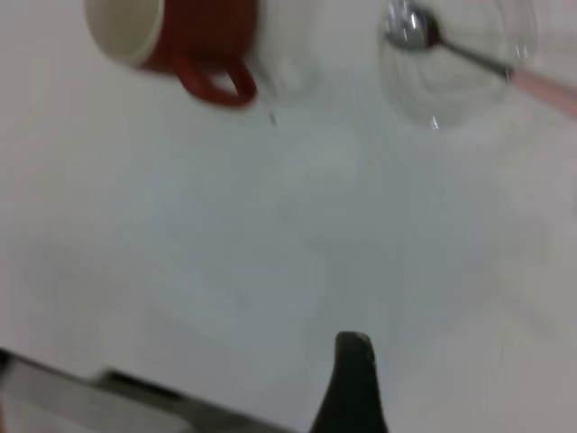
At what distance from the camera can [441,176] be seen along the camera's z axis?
13.30 inches

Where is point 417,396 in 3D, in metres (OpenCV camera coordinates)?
(0.091, 0.119, 0.374)

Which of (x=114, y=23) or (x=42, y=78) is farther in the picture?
(x=42, y=78)

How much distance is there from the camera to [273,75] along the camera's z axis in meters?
0.40

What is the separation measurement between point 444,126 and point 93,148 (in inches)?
13.82

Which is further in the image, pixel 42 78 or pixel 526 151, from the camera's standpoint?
pixel 42 78

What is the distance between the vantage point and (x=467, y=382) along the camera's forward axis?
351mm

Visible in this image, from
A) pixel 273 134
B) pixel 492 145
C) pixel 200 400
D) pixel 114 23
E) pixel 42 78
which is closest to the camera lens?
pixel 492 145

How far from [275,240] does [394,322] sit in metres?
0.11

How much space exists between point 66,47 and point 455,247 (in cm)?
41.3

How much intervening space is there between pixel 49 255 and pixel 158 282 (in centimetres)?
18.2

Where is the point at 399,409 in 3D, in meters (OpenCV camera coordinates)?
(0.081, 0.131, 0.385)

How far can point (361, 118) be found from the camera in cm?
36.2

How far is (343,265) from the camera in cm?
39.2

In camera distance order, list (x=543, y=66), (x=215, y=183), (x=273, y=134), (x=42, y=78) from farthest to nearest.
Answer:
(x=42, y=78) → (x=215, y=183) → (x=273, y=134) → (x=543, y=66)

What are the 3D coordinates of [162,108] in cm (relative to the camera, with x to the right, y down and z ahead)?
(-10.4, -9.7, 47.2)

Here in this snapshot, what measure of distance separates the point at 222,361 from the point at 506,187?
11.30 inches

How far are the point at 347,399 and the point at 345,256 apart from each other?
0.29 m

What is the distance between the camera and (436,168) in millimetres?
339

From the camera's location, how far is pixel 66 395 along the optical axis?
659mm

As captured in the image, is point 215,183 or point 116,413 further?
point 116,413

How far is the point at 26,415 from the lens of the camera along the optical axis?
2.410 ft

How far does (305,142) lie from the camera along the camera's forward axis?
0.39 meters
